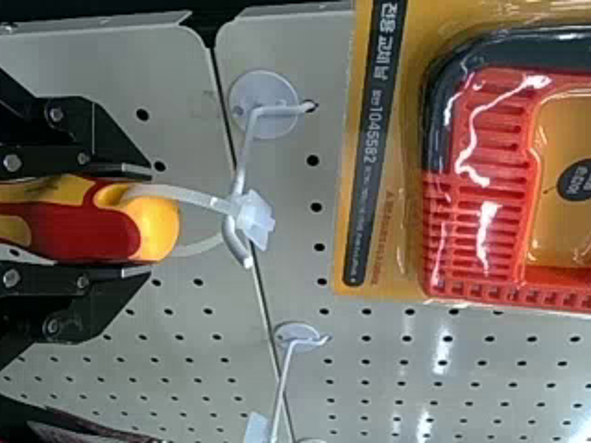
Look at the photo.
[request] If I'm looking through this camera, how far away is point [17, 98]? Answer in cm. No need to be exact. Just the number.
[reply] 11
[request] Judging from the image, how far is point [506, 401] from point [383, 80]? Answer in cm. No need to be exact. Just the number.
[reply] 33
[request] Camera-to-point [383, 80] range? Answer in cm. No need to be exact. Just the number.
[reply] 10
[request] Camera-to-point [542, 329] range? Answer in cm. No need to be exact. Just the number.
[reply] 27
[request] distance from camera to point [342, 113]? Answer in cm. No need to be exact. Just the number.
[reply] 19
